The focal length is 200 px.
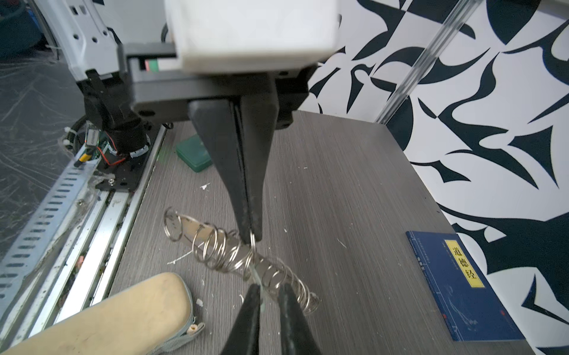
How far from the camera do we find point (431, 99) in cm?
62.1

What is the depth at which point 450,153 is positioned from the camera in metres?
0.556

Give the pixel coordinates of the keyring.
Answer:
(240,258)

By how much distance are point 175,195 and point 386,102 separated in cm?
77.7

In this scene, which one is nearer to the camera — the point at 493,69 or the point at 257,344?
the point at 257,344

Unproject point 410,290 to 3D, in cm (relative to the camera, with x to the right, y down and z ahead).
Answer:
(26.1, 19.5, 37.2)

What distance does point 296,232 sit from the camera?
38.5 centimetres

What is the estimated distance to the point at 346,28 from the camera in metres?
0.568

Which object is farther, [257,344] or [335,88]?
[335,88]

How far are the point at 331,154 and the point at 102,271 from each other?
0.525 metres

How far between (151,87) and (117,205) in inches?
12.91

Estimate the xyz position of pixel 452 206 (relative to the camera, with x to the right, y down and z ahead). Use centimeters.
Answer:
(49.1, 6.9, 53.9)

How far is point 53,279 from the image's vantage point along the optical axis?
0.259 metres

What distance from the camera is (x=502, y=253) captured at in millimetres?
441

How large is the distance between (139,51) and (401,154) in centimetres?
74.0

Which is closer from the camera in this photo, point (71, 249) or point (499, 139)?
point (71, 249)

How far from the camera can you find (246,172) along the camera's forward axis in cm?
11.1

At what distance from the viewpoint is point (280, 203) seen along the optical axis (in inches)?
16.39
